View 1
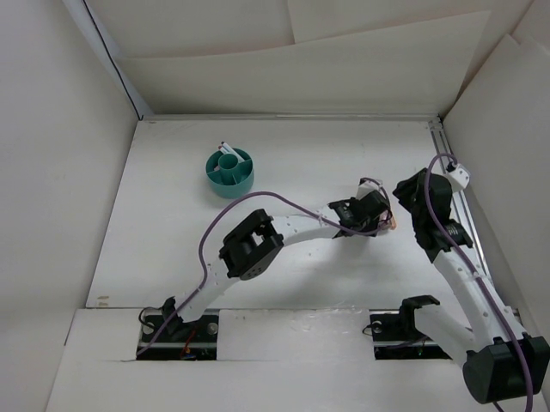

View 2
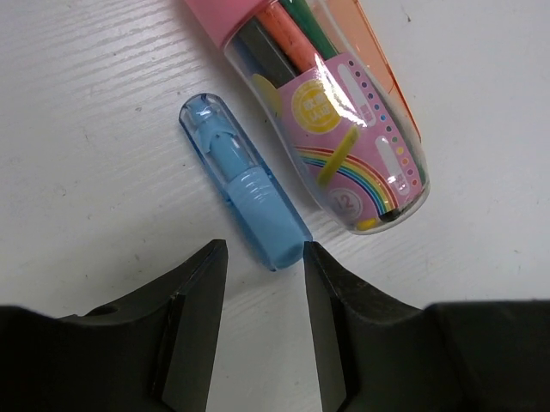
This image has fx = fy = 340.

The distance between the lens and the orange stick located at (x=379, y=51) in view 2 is 0.150 metres.
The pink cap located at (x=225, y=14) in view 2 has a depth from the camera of 0.107 metres.
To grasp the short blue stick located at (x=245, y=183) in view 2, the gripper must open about 0.023 metres.
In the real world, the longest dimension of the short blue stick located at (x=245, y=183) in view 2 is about 0.083 metres.
